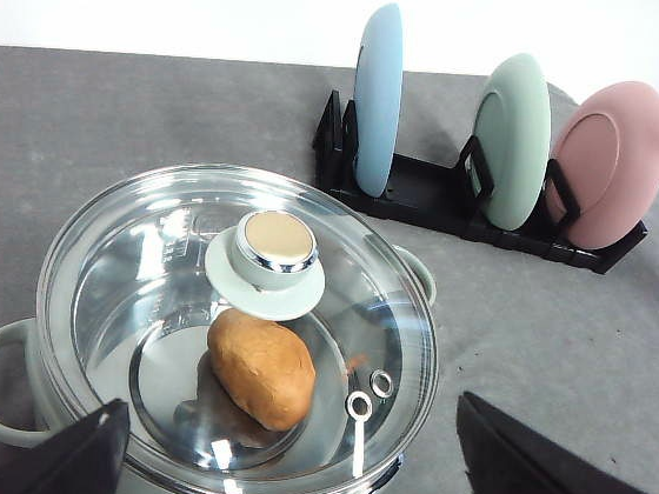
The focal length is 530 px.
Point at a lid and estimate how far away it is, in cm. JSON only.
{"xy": [130, 302], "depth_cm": 38.1}
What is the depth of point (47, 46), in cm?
67.1
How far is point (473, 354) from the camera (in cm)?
55.3
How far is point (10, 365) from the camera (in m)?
0.40
